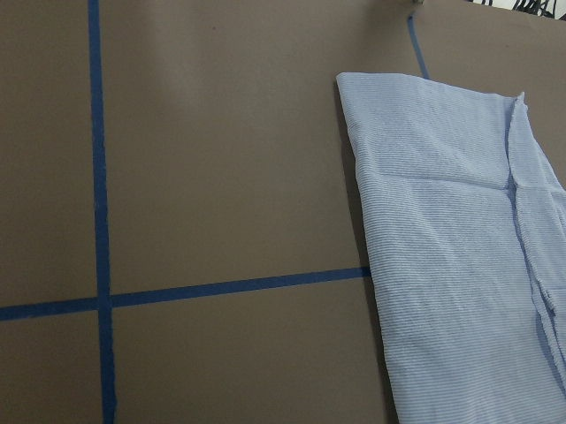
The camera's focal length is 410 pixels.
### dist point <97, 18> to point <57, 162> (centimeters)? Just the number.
16.1

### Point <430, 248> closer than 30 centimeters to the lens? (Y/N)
N

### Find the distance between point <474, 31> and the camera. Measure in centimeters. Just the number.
61.1

